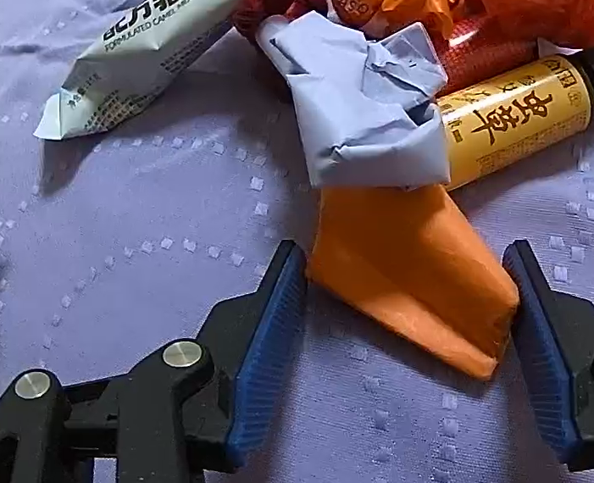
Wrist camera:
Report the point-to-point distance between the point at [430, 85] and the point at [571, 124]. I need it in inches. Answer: about 1.8 inches
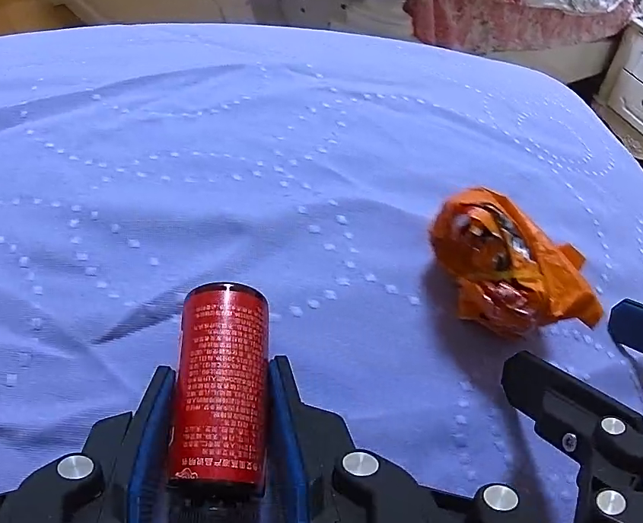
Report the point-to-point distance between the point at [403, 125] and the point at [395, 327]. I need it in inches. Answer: about 4.9 inches
